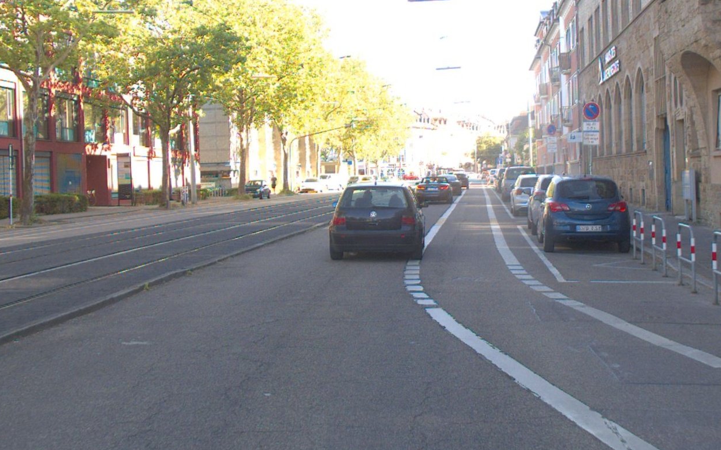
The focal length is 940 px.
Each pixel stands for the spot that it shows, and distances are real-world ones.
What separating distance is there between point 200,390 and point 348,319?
330cm

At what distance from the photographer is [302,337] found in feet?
29.0

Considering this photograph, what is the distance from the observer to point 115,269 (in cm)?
1491

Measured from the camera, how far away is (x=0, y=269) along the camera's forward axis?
15.7 m

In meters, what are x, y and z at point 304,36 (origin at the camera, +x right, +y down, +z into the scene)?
(-4.10, -13.16, 68.09)

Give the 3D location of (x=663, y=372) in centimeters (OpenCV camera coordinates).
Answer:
(236, 110, 727)

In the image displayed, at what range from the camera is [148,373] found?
292 inches

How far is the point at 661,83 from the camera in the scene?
29.4 metres

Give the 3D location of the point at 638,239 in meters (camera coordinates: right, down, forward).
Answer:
(5.84, 0.29, 19.51)

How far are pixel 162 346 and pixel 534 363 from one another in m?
3.27

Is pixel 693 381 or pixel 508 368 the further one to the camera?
pixel 508 368

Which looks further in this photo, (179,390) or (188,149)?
(188,149)

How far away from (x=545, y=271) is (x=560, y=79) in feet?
168

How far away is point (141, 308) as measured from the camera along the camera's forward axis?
1106 centimetres

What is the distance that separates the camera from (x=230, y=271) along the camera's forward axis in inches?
586

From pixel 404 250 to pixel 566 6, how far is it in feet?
142

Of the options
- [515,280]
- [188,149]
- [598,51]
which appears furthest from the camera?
[188,149]

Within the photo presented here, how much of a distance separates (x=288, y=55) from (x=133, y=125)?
1281 cm

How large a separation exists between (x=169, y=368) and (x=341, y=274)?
6851 mm

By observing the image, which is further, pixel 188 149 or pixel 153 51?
pixel 188 149

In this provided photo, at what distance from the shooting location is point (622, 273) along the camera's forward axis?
14.2m

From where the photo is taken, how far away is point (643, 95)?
33.8 metres

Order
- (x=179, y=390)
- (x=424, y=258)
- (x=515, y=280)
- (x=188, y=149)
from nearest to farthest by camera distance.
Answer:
(x=179, y=390), (x=515, y=280), (x=424, y=258), (x=188, y=149)
